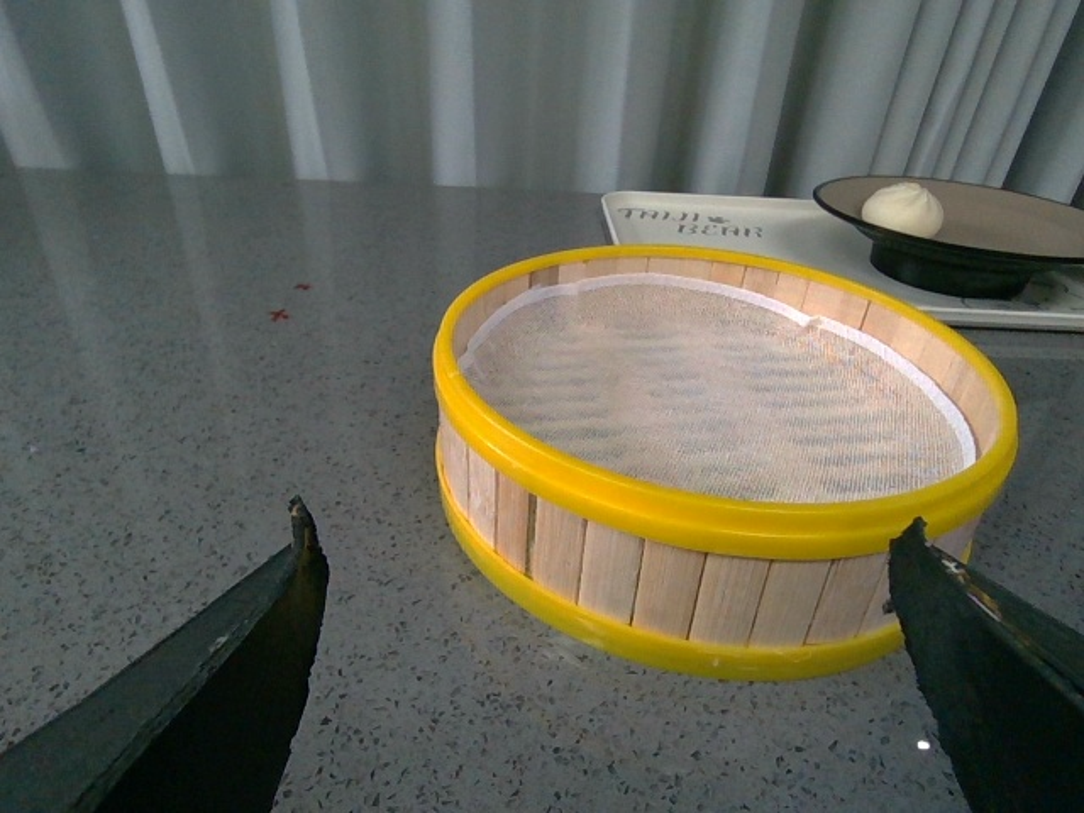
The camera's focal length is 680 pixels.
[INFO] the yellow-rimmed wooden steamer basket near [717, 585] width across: 17.0 centimeters.
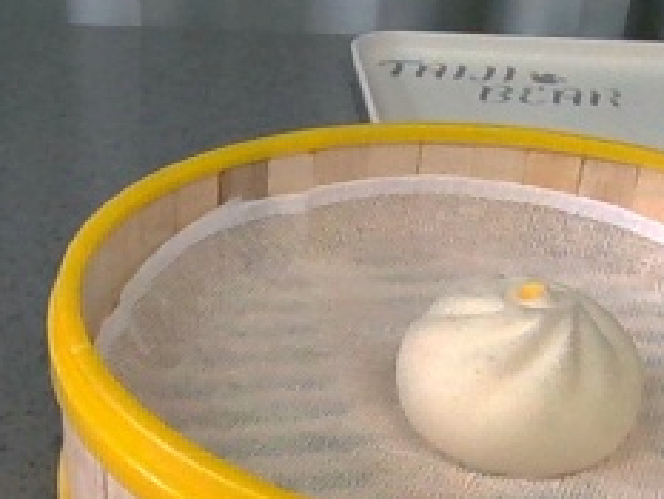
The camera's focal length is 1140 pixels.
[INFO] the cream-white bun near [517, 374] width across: 5.7 centimeters.
